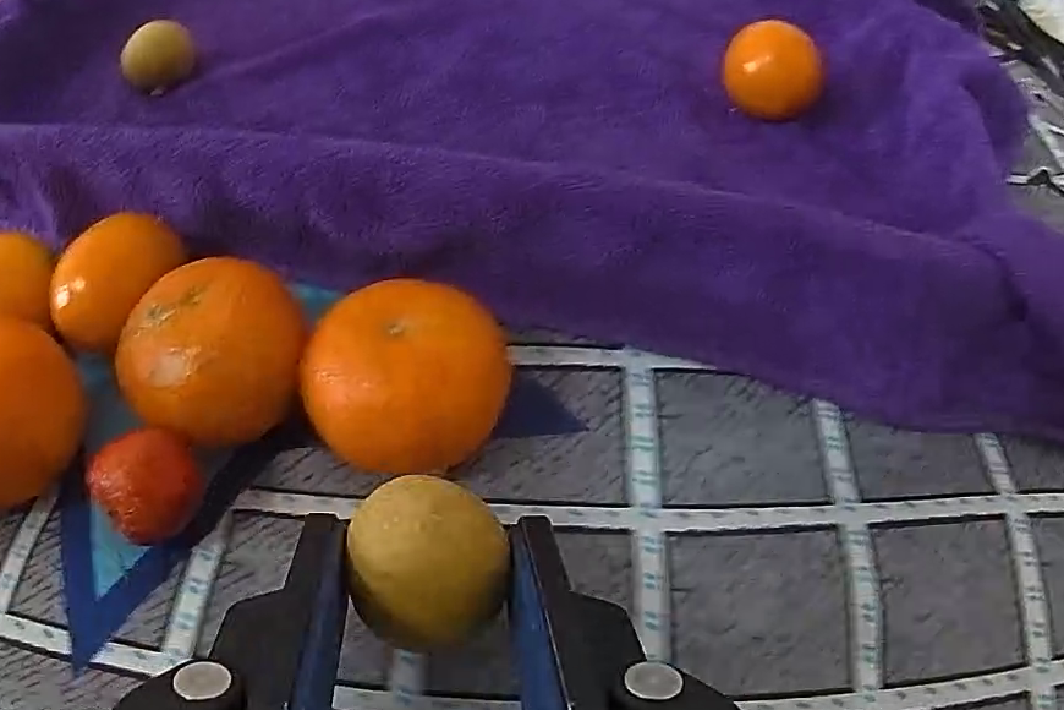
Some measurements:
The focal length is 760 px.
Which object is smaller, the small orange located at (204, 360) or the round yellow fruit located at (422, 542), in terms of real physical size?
The round yellow fruit.
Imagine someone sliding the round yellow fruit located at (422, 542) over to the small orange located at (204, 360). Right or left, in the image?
Left.
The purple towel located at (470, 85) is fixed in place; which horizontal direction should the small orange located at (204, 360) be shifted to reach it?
Right.
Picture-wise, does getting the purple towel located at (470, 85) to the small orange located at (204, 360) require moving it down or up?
Down.
